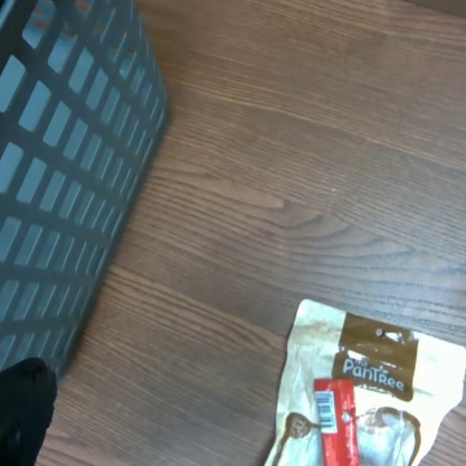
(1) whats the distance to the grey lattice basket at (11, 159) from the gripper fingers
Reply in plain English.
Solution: Looks like 19.3 cm.
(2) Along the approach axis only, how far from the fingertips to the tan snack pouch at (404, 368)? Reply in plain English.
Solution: Estimated 20.7 cm.
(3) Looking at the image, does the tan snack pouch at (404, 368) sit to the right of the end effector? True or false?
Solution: true
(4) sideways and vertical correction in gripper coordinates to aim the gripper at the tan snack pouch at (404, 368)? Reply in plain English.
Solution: Move 11.8 cm right and 19.5 cm down.
